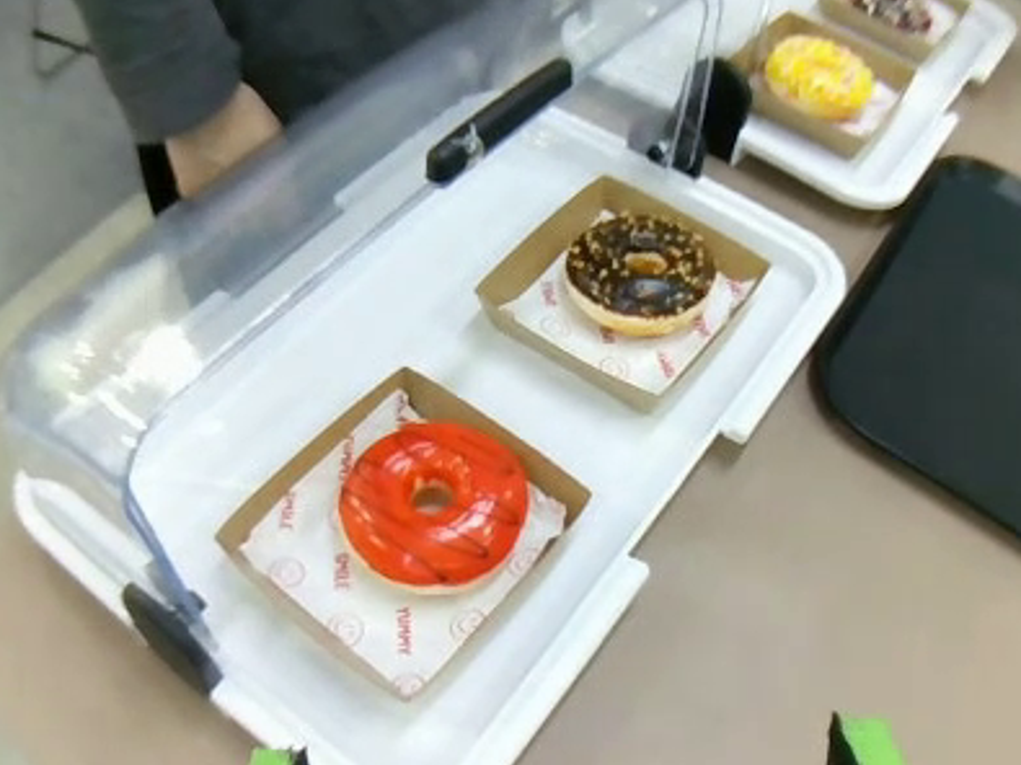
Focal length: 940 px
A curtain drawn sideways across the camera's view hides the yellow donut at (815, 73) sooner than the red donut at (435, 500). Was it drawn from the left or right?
Right

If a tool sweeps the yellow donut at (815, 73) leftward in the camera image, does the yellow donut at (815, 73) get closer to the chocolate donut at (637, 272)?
Yes

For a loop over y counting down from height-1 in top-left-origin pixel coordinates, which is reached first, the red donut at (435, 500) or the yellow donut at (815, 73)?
The red donut

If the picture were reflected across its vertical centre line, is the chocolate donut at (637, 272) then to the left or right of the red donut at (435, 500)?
Left

